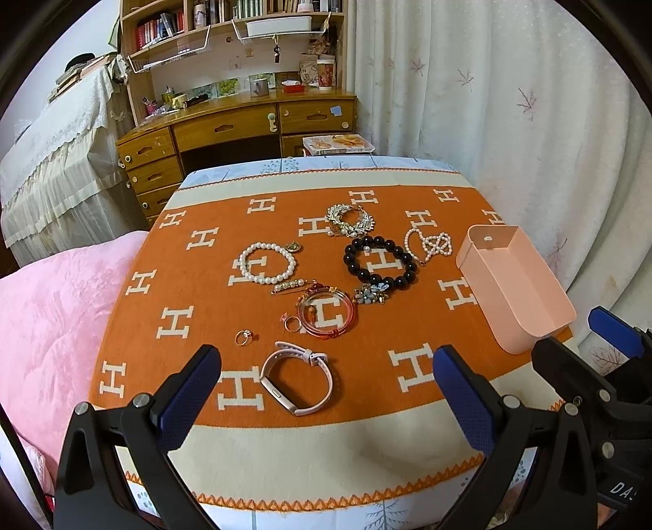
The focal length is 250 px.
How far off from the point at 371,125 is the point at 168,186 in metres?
1.02

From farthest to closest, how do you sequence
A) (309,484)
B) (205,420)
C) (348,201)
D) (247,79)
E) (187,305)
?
(247,79) → (348,201) → (187,305) → (205,420) → (309,484)

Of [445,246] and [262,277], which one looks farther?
[445,246]

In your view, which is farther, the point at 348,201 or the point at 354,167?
the point at 354,167

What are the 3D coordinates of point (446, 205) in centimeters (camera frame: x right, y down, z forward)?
(22.3, -13.1, 41.1)

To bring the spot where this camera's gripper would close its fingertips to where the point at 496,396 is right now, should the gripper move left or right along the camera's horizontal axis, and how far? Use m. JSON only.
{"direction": "right", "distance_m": 0.060}

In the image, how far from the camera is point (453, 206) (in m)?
0.41

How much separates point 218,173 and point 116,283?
0.37 m

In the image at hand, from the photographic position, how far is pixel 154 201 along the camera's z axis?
1077 millimetres

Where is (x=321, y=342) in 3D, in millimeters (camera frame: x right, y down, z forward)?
(-3, 67, 247)

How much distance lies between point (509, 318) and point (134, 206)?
1.61 meters

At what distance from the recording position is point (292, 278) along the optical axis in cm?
30.1

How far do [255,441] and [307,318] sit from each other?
13.9cm

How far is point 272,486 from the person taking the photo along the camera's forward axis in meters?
0.15

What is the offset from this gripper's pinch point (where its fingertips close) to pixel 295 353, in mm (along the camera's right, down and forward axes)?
(-27, 36, 93)

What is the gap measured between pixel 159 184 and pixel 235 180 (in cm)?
89.3

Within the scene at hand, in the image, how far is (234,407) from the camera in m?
0.20

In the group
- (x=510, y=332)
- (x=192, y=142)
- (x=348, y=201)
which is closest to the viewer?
(x=510, y=332)

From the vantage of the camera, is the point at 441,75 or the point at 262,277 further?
the point at 441,75

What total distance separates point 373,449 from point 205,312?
232 mm

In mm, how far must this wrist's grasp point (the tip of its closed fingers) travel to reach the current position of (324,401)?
96

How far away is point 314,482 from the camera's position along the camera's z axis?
6.20 inches

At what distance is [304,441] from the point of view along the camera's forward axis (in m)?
0.18

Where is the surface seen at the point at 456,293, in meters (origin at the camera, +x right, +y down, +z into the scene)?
(0.165, 0.022, 0.283)

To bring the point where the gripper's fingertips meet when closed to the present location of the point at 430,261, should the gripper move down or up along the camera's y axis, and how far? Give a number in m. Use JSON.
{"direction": "up", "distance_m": 0.055}

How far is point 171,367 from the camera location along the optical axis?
0.22m

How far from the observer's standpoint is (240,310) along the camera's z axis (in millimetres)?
271
